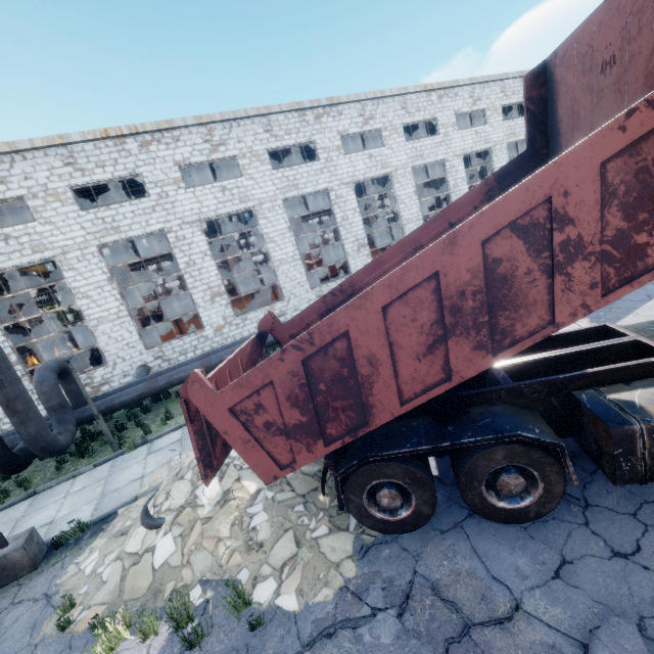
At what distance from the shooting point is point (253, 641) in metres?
3.96

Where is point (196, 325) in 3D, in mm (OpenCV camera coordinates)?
(-7670, -90, 19250)

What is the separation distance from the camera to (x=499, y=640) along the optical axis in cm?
331

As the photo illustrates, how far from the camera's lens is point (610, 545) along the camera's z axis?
3818mm

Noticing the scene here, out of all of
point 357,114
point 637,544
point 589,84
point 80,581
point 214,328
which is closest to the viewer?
point 637,544

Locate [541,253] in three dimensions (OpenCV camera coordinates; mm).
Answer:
(2069, -706, 3160)

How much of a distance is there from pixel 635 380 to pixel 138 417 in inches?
560

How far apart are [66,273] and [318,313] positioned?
1341cm

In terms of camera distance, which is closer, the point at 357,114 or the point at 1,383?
the point at 1,383

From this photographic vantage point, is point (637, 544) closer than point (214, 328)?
Yes

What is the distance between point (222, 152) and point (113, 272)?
64.3ft

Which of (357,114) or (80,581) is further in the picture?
(357,114)

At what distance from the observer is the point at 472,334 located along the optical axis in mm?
3463

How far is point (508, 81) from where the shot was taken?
23328mm

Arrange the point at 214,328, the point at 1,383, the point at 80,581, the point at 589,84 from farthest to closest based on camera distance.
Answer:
the point at 214,328 > the point at 1,383 > the point at 80,581 > the point at 589,84

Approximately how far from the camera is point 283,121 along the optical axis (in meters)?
17.2

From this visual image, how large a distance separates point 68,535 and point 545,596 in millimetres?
8654

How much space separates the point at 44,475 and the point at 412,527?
1159 centimetres

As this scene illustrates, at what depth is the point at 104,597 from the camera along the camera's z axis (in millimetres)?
5152

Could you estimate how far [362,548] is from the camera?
465 cm

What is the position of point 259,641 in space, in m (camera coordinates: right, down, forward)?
(-0.82, 3.80, 3.95)

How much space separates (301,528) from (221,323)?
1346 cm

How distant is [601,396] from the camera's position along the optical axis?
399 cm
